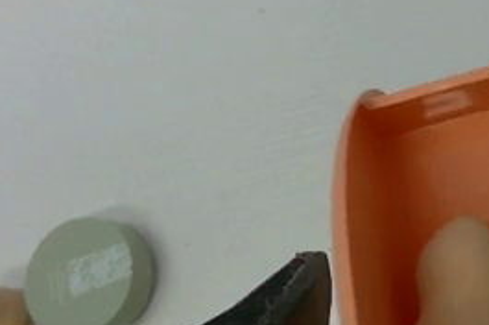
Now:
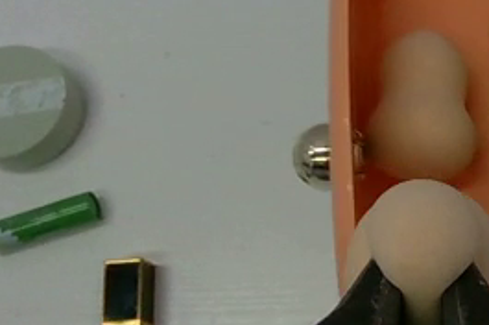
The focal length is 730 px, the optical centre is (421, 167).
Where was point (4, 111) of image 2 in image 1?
[79, 288]
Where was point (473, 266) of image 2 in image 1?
on the gripper
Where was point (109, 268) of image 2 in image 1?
out of view
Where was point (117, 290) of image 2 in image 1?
out of view
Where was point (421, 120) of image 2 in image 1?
out of view
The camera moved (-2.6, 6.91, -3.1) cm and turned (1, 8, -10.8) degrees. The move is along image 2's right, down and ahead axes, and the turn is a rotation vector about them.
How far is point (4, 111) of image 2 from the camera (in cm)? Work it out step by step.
Match in image 1: (79, 288)
Lens distortion: too large to triangulate
Depth by eye ≈ 44.0 cm
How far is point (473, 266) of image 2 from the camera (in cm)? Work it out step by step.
Match in image 1: it moves with the camera, so can't triangulate
Depth by eye ≈ 13.0 cm
